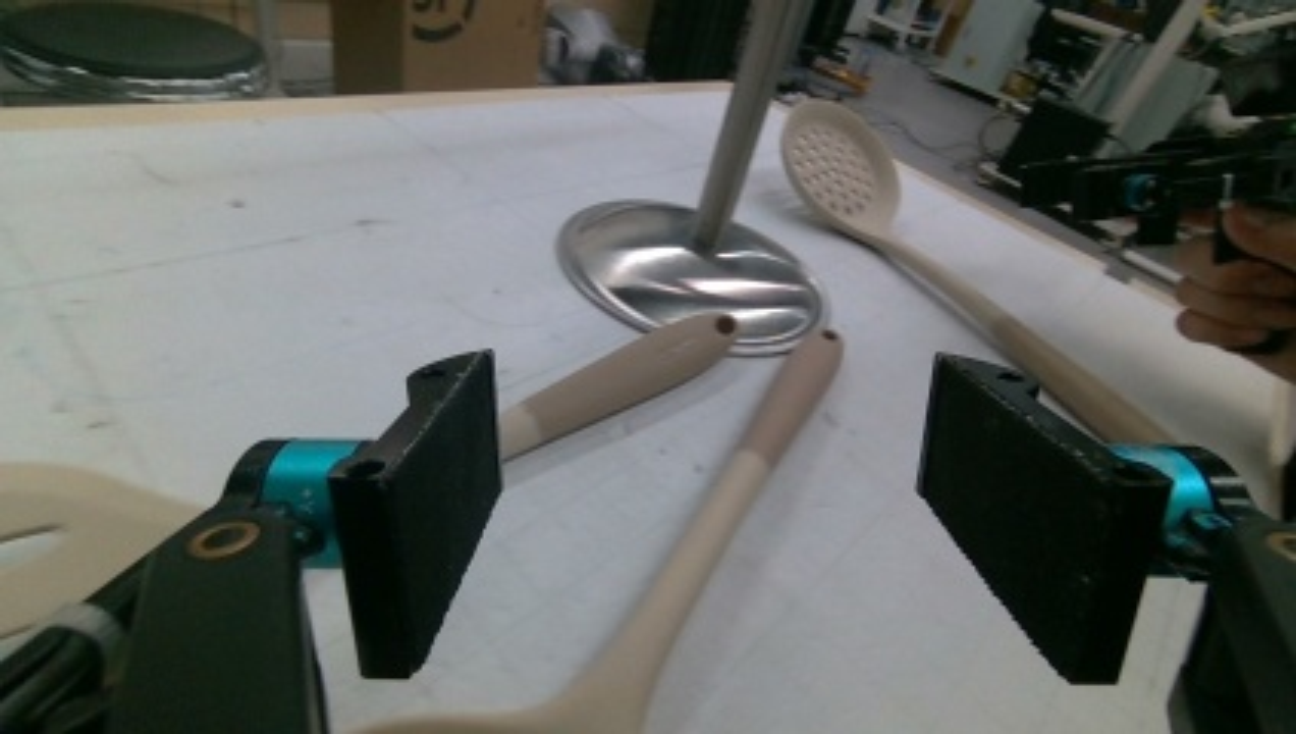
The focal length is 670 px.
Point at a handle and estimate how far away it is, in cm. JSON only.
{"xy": [683, 347], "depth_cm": 27.2}
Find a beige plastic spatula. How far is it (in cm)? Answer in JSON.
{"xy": [105, 518], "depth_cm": 16.7}
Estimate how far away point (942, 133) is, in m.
3.156
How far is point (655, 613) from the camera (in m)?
0.190
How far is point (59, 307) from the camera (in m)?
0.226
